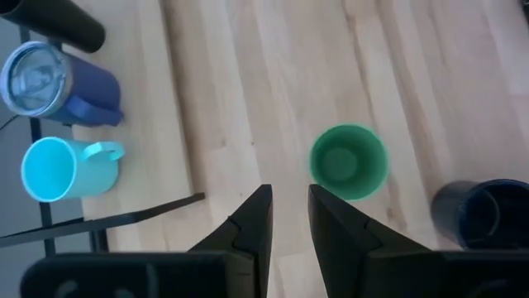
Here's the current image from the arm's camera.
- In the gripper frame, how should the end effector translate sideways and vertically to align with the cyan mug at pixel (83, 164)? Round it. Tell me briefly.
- It's 25 centimetres to the left and 8 centimetres down.
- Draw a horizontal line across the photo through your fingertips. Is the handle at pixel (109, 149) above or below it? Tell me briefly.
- In the photo, the handle at pixel (109, 149) is above the fingertips.
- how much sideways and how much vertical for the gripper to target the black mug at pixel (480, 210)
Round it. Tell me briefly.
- Go 29 centimetres to the right and 15 centimetres down.
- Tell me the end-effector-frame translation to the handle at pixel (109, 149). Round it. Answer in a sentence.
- You'd move 23 centimetres to the left, 7 centimetres down and 25 centimetres forward.
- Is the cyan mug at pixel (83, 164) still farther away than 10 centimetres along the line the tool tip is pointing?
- yes
